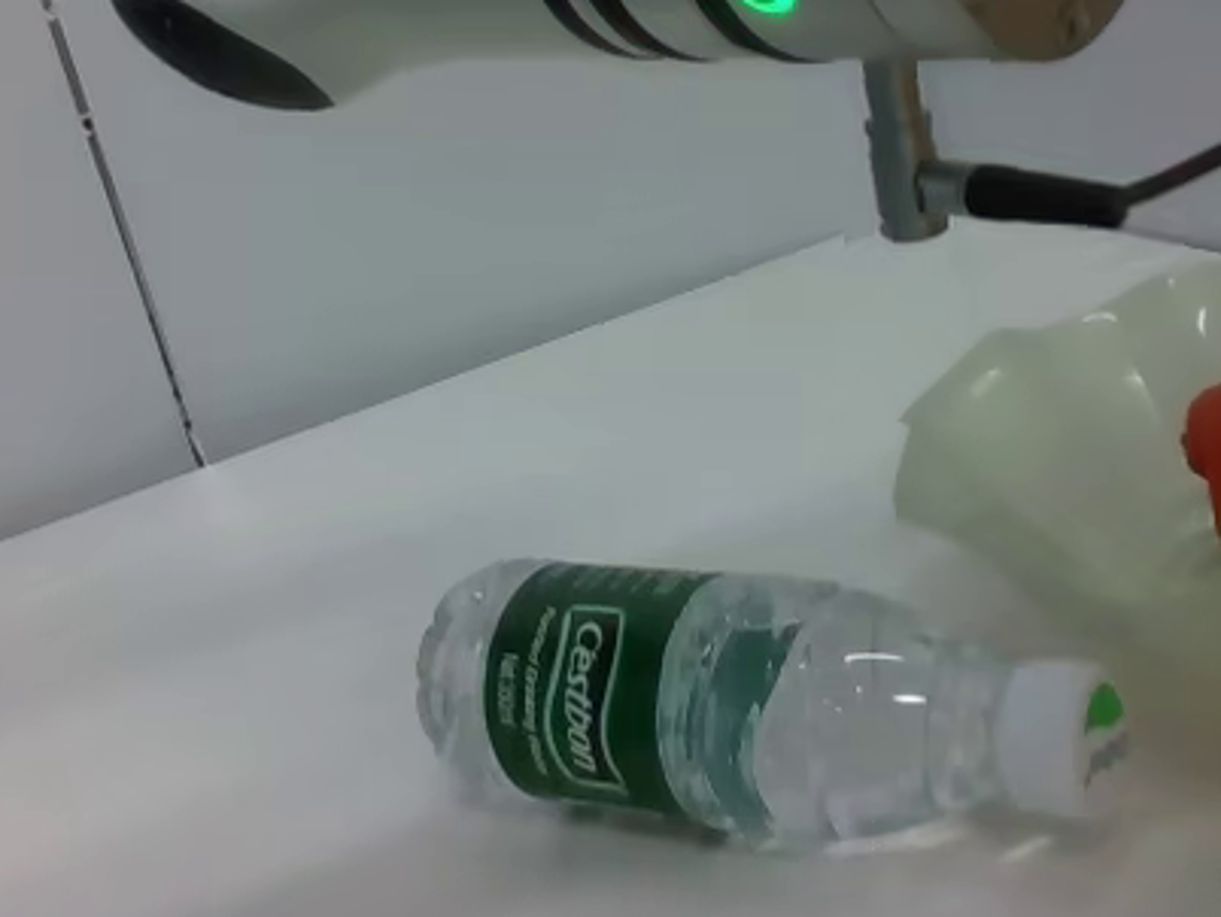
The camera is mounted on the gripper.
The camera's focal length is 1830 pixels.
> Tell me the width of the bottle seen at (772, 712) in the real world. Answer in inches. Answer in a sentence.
The estimated width of the bottle seen at (772, 712) is 2.4 in.
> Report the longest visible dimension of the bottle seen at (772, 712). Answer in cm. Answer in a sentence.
End to end, the bottle seen at (772, 712) spans about 18.0 cm.
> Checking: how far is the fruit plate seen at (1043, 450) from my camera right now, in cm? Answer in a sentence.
The fruit plate seen at (1043, 450) appears at a camera distance of 55.1 cm.
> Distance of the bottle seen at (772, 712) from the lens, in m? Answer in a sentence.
Seen from the camera, the bottle seen at (772, 712) lies at a depth of 0.420 m.
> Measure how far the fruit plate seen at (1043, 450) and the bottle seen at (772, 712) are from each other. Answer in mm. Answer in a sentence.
A straight line from the fruit plate seen at (1043, 450) to the bottle seen at (772, 712) would be 166 mm long.
